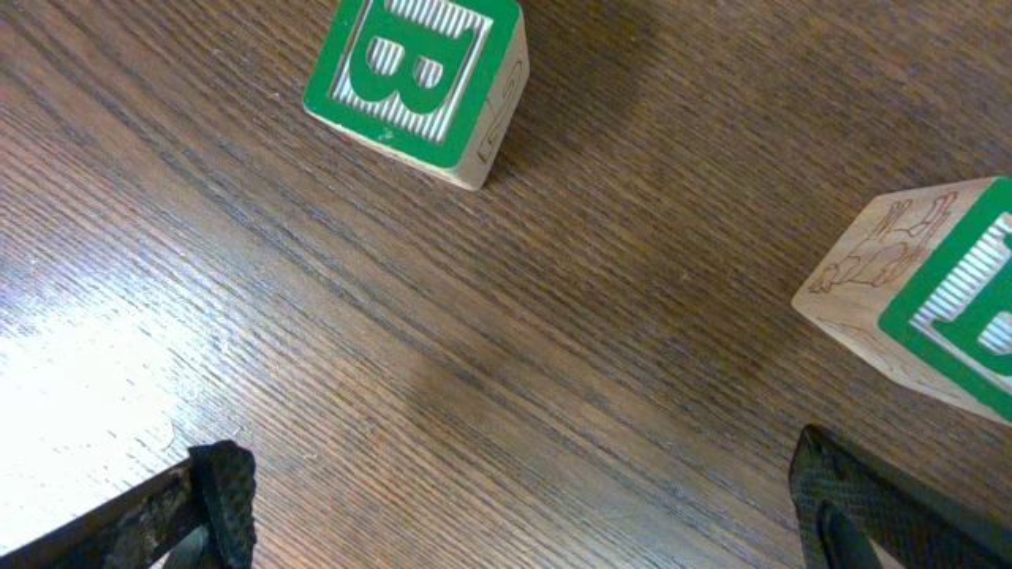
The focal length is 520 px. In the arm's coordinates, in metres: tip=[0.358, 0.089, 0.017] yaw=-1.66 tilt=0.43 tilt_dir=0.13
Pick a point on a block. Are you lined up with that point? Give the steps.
Block: at (422, 70)
Where the gripper would land: (515, 422)
Offset right in the image ≈ -0.014 m
Offset up in the image ≈ 0.072 m
Image right, in the arm's axes = (cos(yaw), sin(yaw)) = (cos(-1.66), sin(-1.66)) = (-0.089, -0.996)
Image up, in the arm's axes = (-sin(yaw), cos(yaw)) = (0.996, -0.089)
Move = offset right × image right + offset up × image up = -0.014 × (-0.089, -0.996) + 0.072 × (0.996, -0.089) = (0.073, 0.008) m
Goal = tip + move = (0.358, 0.089) + (0.073, 0.008) = (0.431, 0.097) m
Length of the move = √(0.073² + 0.008²) = 0.073 m
Lined up (within 0.02 m)? 0.073 ≥ 0.02, so no
